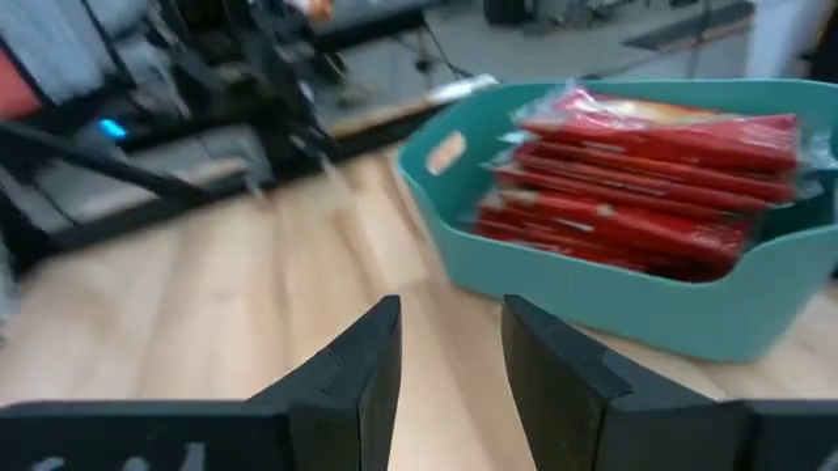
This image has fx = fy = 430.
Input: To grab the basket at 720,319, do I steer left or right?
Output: Right
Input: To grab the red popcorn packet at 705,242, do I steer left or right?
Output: Right
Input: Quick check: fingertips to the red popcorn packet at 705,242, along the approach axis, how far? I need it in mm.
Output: About 145 mm
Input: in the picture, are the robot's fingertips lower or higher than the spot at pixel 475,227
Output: Lower
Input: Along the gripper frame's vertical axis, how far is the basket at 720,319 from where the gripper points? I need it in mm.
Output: Down 68 mm
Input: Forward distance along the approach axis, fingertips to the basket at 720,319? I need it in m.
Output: About 0.105 m
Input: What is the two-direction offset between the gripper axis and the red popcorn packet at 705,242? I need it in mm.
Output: Right 167 mm; down 38 mm
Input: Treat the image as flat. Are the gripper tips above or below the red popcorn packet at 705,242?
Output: Below
